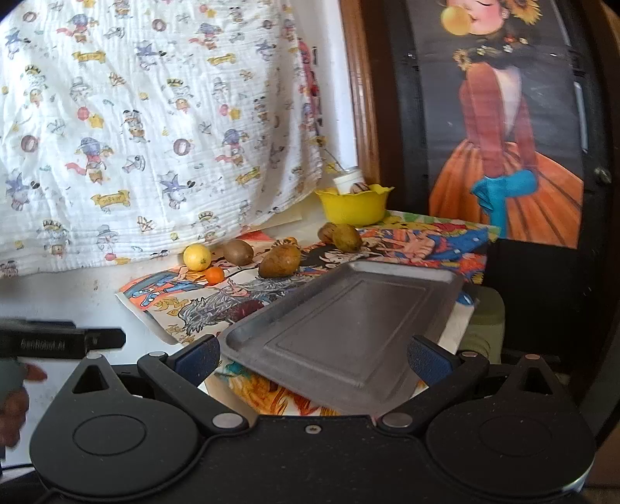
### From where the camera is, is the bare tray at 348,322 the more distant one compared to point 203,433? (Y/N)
Y

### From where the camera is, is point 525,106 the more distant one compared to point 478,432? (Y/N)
Y

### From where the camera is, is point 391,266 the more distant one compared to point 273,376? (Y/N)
Y

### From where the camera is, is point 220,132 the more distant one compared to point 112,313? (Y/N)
Y

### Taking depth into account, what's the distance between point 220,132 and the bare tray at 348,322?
Between point 220,132 and the bare tray at 348,322, the distance is 469 millimetres.

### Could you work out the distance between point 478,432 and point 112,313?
Between point 478,432 and point 112,313, the distance is 588 millimetres.

